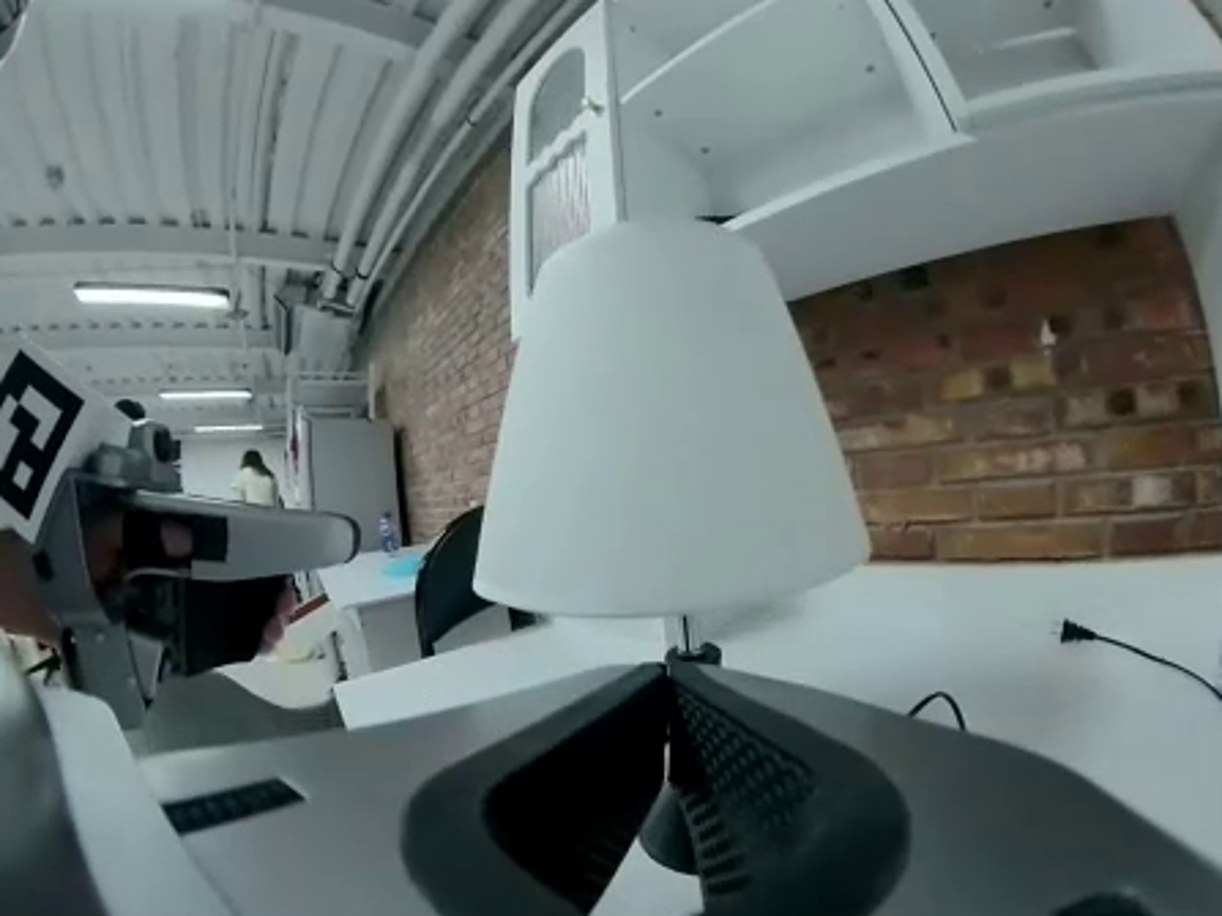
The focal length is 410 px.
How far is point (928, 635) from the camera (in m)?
0.47
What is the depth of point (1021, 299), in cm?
45.1
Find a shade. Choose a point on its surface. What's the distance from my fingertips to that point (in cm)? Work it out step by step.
Where the fingertips would meet: pixel (650, 663), depth ~ 10.7 cm
Shade: pixel (668, 474), depth ~ 15.0 cm
Ahead = object depth - fingertip depth = 15.0 - 10.7 = 4.3 cm
Right of the fingertips ~ 0.4 cm
Down from the fingertips ~ -5.1 cm
Distance = sqrt(ahead**2 + right**2 + down**2) = sqrt(4.3**2 + 0.4**2 + (-5.1)**2) = 6.7 cm
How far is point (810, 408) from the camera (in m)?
0.18
